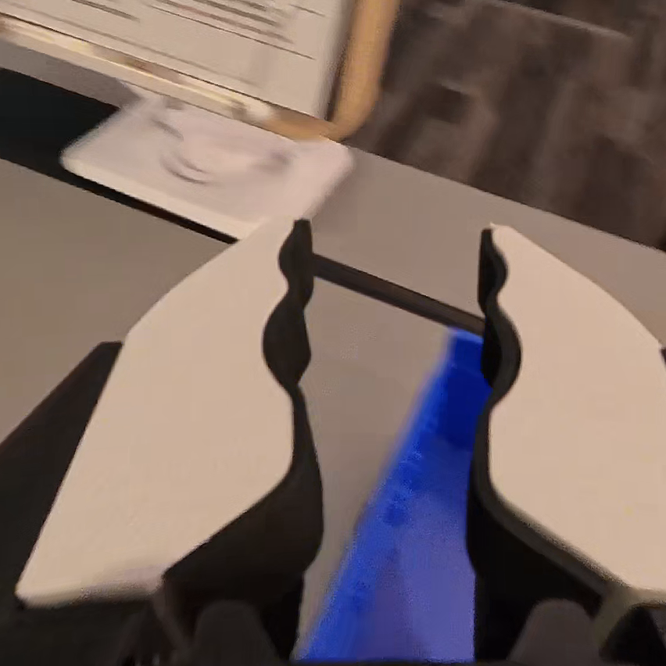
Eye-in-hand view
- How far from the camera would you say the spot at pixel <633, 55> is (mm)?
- 2309 millimetres
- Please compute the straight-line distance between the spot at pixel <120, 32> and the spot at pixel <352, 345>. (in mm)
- 276 millimetres
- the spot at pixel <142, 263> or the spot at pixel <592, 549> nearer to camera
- the spot at pixel <592, 549>
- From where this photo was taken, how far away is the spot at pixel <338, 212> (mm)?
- 570 millimetres
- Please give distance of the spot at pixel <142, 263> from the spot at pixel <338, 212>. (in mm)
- 173 millimetres
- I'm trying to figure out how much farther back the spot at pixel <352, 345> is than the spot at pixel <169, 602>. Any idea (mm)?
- 415 millimetres
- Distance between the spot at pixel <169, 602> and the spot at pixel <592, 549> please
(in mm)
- 43 millimetres
